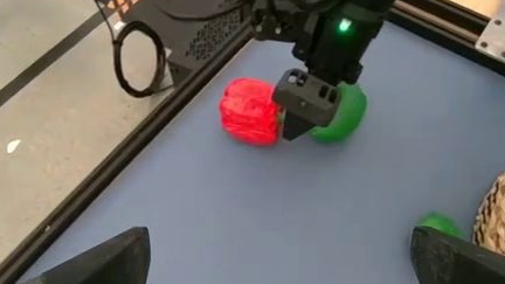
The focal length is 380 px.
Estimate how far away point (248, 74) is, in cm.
54.5
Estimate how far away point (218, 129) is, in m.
0.51
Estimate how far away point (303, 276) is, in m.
0.42
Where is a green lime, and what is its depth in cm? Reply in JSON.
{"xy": [350, 98], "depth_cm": 45.2}
